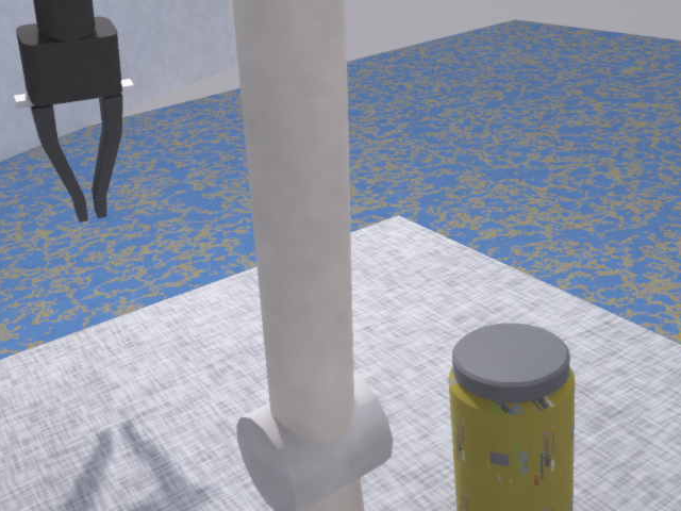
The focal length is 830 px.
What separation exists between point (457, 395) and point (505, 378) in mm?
38

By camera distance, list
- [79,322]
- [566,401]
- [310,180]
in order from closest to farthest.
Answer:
[310,180] < [566,401] < [79,322]

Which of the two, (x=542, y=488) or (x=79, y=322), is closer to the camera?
(x=542, y=488)

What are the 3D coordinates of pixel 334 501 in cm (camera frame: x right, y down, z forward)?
(-0.4, 14.8, 50.2)

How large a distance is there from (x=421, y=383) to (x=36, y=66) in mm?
422

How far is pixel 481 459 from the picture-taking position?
0.527 m

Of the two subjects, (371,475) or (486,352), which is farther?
(371,475)

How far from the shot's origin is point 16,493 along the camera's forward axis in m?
0.687

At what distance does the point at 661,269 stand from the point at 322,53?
2.370 metres

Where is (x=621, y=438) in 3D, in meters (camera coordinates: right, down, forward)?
(0.226, 0.146, 0.666)

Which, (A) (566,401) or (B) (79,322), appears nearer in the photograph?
(A) (566,401)

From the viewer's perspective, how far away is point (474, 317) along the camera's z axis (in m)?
0.861

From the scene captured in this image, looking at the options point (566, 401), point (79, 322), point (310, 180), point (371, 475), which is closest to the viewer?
point (310, 180)

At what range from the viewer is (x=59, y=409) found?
792 millimetres

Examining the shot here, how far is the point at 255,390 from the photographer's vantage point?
2.575ft

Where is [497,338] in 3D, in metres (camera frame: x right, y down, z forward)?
(0.103, 0.054, 0.545)

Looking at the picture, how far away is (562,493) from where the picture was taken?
0.541m

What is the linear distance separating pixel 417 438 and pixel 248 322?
0.279 m

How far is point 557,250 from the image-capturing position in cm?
270.8

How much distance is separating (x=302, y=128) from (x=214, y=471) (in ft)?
1.305

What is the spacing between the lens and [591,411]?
0.701 metres

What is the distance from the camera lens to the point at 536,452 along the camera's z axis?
515 millimetres

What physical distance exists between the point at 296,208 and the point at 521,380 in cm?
19.2
